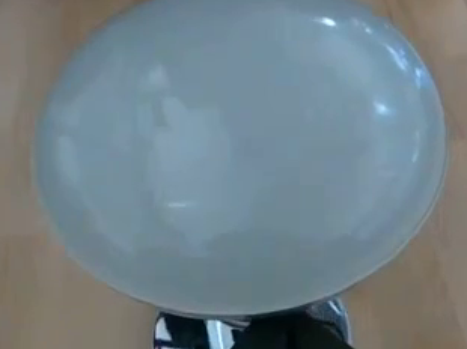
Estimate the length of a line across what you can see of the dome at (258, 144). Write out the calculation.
Physical size ≈ 8.6 cm
Opposite edges: (36, 171), (445, 122)
Size in the image = √((445 − 36)² + (171 − 122)²) = 412 px
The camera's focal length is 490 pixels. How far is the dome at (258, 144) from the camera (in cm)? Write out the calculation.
Depth = focal length × physical size ÷ size in the image = 490 × 8.6 ÷ 412 = 10.2 cm
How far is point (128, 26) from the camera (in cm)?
11.4
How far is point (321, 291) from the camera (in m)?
0.091
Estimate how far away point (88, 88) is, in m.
0.107
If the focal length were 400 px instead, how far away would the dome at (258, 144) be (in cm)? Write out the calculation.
Depth = focal length × physical size ÷ size in the image = 400 × 8.6 ÷ 412 = 8.3 cm
